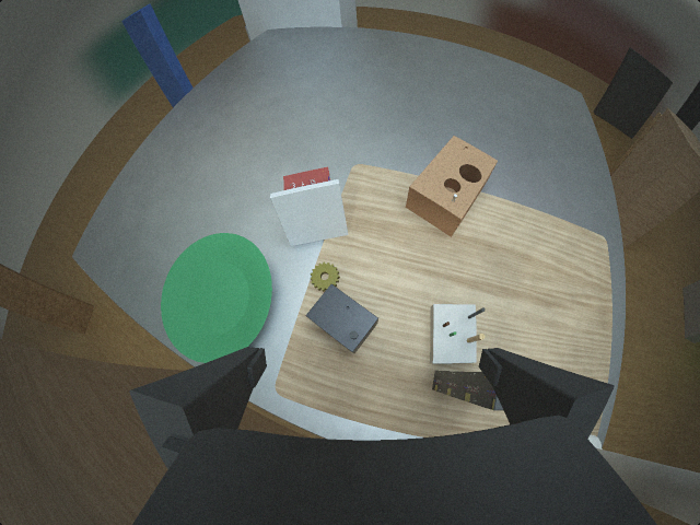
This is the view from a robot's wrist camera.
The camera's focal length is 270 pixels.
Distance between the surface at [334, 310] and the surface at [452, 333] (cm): 15.5 cm
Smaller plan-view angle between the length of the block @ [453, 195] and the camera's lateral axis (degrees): 51°
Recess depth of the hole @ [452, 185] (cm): 2.4 cm
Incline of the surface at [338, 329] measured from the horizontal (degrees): 0°
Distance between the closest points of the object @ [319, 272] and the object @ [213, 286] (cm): 5.6 cm
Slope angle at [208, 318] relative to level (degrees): 0°
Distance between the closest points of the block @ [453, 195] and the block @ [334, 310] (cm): 17.9 cm
